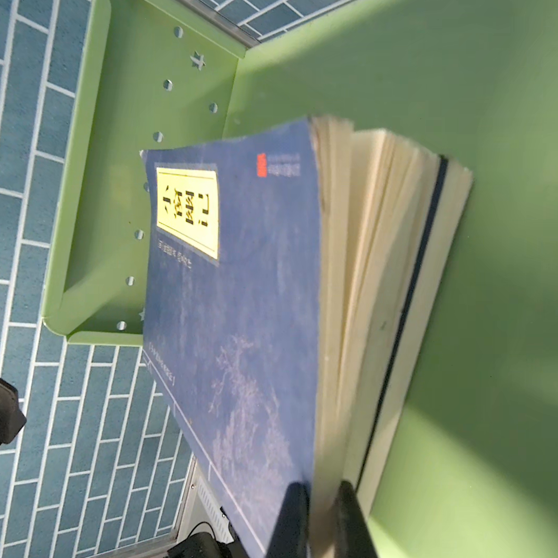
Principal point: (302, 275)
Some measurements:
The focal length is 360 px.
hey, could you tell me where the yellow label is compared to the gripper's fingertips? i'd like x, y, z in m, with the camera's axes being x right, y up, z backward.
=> (-0.059, 0.098, -0.072)
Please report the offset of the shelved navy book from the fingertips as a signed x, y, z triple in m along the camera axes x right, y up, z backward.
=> (-0.001, 0.069, 0.004)
